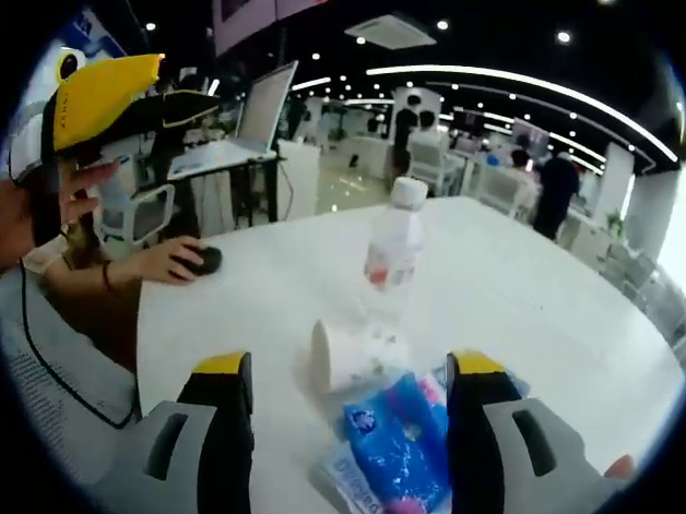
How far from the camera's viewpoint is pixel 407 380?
153mm

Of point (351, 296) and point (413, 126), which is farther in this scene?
point (413, 126)

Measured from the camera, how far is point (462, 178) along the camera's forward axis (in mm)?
3081

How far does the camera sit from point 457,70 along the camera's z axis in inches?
111.80

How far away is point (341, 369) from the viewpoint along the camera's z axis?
0.541 feet

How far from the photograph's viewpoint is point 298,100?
4803 mm

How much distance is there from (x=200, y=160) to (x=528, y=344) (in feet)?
2.514

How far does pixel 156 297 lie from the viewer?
26.1cm

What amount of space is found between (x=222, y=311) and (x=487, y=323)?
1.238 ft

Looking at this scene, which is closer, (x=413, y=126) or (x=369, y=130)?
(x=413, y=126)

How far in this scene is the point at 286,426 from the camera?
0.162 metres

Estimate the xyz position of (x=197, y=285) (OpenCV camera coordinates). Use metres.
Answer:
(-0.222, 0.044, 0.301)

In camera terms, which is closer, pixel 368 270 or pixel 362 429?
pixel 362 429

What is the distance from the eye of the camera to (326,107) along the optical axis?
4.827 m

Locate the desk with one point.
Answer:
(559, 324)

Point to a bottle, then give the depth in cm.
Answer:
[391,255], 22.5 cm

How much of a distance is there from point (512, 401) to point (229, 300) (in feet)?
1.044

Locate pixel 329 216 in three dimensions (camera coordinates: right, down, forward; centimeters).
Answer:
(-3.3, -9.9, 56.2)

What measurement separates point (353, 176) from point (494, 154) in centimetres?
328.8
